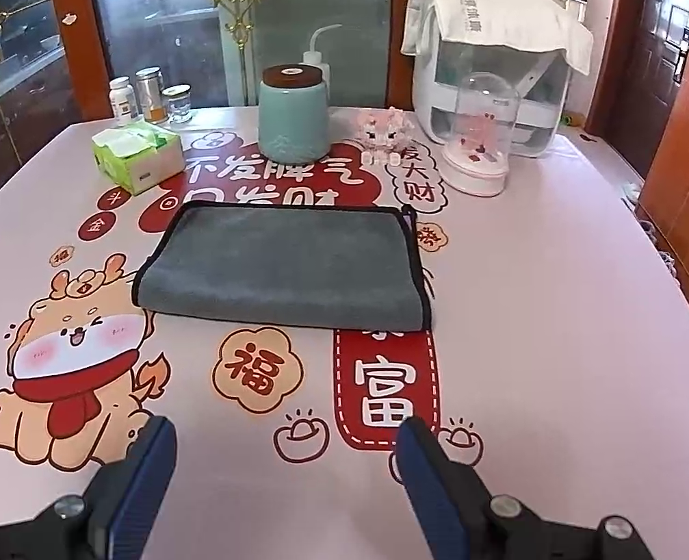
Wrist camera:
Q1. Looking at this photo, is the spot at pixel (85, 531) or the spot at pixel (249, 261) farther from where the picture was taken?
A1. spot at pixel (249, 261)

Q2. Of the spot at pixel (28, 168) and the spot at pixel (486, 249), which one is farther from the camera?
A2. spot at pixel (28, 168)

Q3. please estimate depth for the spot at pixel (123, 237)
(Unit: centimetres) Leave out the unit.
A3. 48.9

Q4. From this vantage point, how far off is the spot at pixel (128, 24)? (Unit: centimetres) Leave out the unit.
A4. 67.4

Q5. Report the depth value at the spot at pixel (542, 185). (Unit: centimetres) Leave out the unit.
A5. 63.7

